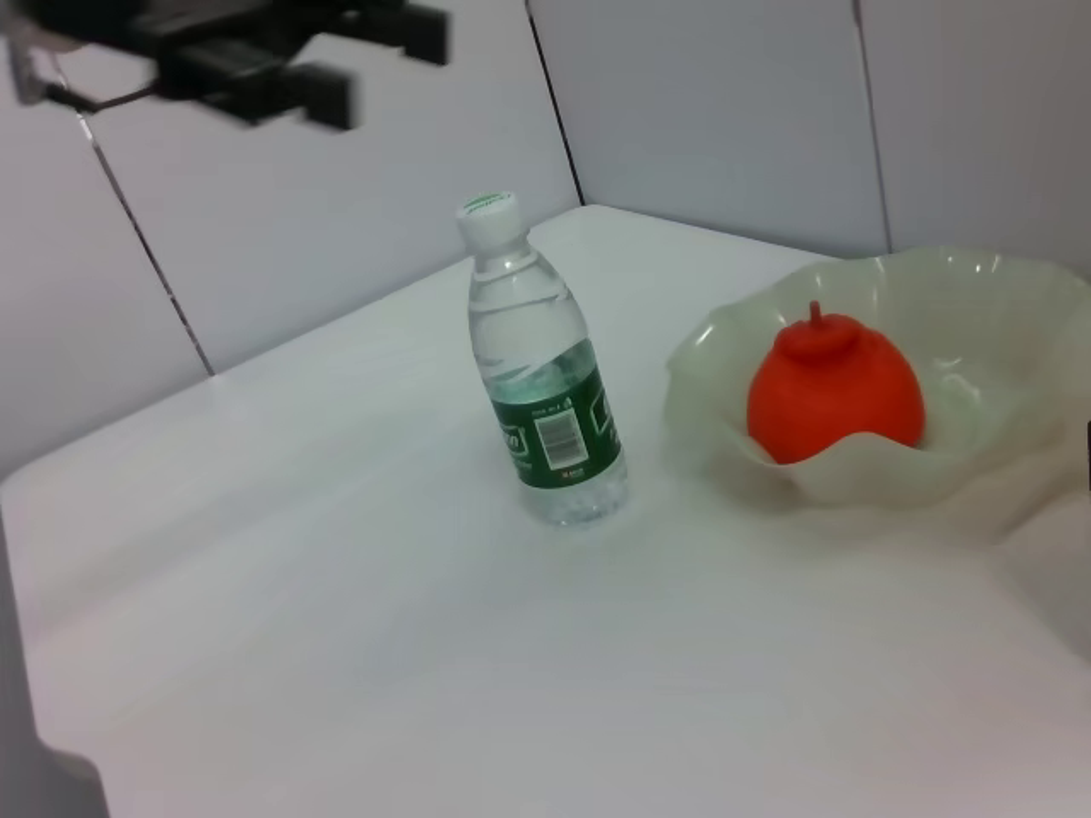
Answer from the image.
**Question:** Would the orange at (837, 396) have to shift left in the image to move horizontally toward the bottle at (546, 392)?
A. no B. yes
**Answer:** B

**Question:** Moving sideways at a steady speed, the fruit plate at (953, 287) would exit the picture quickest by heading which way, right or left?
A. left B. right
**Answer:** B

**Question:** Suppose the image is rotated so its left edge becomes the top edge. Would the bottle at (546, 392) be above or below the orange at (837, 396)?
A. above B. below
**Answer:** A

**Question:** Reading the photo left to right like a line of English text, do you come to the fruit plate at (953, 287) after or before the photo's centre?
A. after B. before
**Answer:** A

